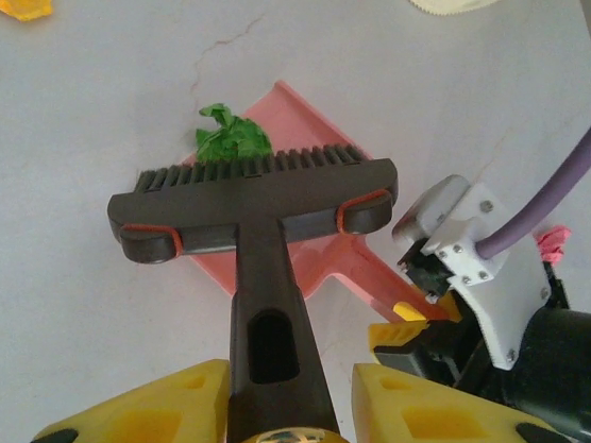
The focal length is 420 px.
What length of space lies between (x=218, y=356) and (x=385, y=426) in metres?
0.239

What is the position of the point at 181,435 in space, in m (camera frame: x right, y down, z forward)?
(-0.017, 0.033, 0.063)

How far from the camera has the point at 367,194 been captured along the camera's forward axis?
18.8 centimetres

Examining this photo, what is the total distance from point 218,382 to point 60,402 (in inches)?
8.74

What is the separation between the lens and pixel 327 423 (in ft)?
0.264

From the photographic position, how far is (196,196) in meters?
0.195

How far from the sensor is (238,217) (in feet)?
0.580

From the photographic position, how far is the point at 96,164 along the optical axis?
0.265 meters

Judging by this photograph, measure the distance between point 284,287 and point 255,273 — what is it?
13mm

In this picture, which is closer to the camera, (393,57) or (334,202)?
(334,202)

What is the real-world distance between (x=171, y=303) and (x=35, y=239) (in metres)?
0.091

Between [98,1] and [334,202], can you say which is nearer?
[334,202]

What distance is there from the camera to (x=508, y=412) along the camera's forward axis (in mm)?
69

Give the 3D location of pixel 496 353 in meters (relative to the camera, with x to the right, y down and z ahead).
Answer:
(0.089, 0.058, 0.183)

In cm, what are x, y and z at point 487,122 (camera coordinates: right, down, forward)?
(18.9, -9.8, 41.4)

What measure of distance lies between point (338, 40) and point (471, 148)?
0.165 metres

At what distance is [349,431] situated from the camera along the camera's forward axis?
0.327 m

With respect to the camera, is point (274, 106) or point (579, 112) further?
point (579, 112)

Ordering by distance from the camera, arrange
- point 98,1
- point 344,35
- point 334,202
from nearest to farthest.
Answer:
point 334,202
point 98,1
point 344,35

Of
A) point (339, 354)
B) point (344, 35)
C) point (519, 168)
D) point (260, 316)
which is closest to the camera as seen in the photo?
point (260, 316)

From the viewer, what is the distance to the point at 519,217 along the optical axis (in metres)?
0.145

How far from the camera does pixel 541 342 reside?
7.37 inches

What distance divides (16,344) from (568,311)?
29.8cm
